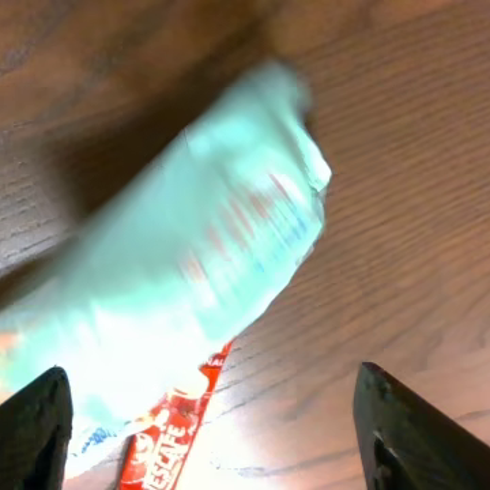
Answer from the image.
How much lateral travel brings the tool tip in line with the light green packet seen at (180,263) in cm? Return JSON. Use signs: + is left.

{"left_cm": 1}

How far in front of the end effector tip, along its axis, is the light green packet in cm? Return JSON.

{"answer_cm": 7}

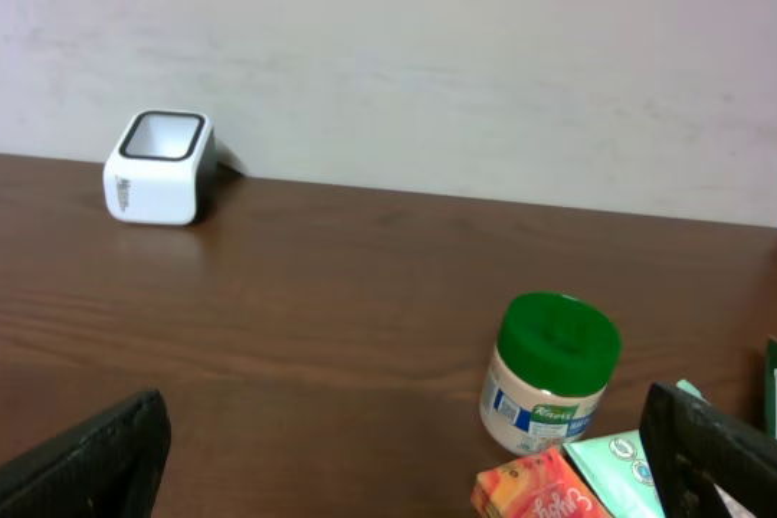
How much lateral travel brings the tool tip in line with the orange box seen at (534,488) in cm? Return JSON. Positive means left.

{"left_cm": -7}

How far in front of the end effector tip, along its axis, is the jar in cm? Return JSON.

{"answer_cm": 14}

